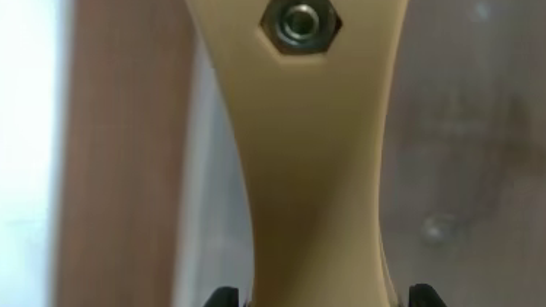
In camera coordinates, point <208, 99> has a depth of 30.5 centimetres.
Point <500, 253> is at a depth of 23.7 centimetres.
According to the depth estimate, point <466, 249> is 24.5 centimetres from the camera.
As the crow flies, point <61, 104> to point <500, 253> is 31.1 centimetres.
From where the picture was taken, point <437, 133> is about 24.2 centimetres away.
